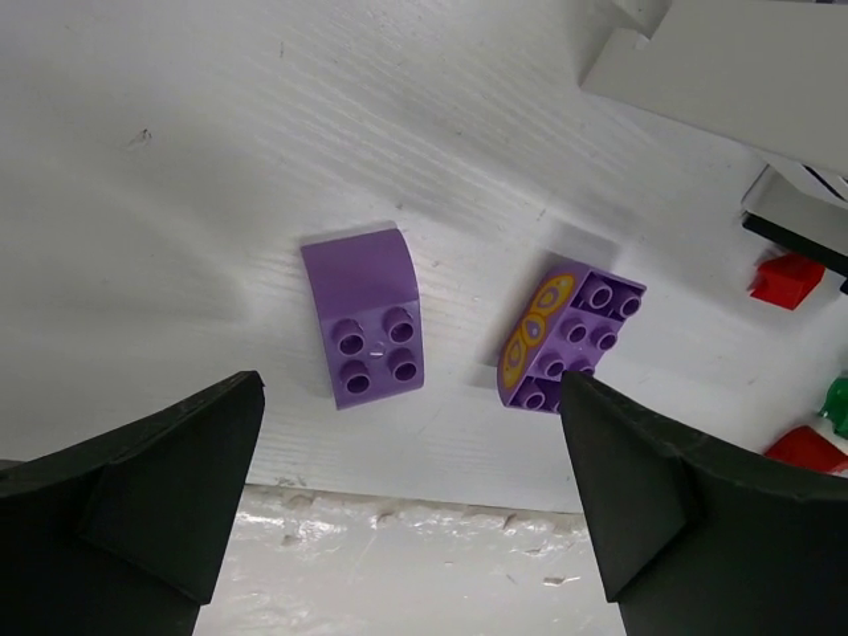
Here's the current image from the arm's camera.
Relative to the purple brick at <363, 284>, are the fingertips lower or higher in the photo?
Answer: Lower.
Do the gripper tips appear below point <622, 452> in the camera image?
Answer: No.
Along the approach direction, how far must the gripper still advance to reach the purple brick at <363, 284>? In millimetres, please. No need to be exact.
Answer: ~27 millimetres.
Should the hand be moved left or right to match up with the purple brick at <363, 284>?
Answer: Left.
